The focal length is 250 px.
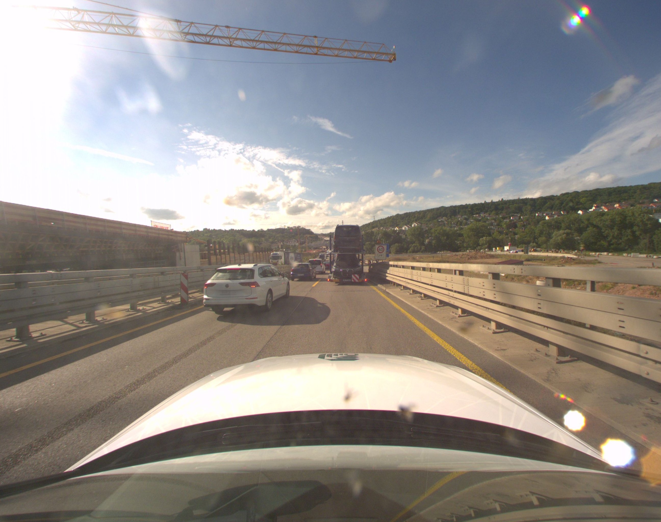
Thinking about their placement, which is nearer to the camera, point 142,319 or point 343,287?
point 142,319

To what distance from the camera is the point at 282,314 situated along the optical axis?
7113 millimetres

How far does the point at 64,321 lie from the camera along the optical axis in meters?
6.26

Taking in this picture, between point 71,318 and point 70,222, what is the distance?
843 inches

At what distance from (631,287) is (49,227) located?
213ft

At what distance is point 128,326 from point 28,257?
2398 cm

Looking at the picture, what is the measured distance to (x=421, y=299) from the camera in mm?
8648

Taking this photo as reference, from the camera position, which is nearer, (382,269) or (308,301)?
(308,301)

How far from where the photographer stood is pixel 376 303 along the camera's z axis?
337 inches

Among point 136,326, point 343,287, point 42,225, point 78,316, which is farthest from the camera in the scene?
point 42,225

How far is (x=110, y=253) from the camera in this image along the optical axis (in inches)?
1063

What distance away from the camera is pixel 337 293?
11416 mm

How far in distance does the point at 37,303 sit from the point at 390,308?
829 cm

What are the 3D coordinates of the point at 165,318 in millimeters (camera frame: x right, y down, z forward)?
(-4654, 1610, 6785)

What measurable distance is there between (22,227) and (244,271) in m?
23.4

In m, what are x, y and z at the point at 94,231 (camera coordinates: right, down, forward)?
(-22.55, -2.58, 23.19)

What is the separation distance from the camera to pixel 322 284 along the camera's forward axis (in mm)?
16240

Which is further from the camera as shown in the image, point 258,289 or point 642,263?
point 642,263

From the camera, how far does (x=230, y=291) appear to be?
6.60 meters

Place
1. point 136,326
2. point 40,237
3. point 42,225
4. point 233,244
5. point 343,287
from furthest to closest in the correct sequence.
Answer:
point 233,244, point 40,237, point 42,225, point 343,287, point 136,326

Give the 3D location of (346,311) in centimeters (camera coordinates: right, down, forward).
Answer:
(34, 151, 725)

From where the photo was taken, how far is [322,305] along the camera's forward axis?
837cm

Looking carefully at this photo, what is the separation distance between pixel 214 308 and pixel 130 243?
3375 cm
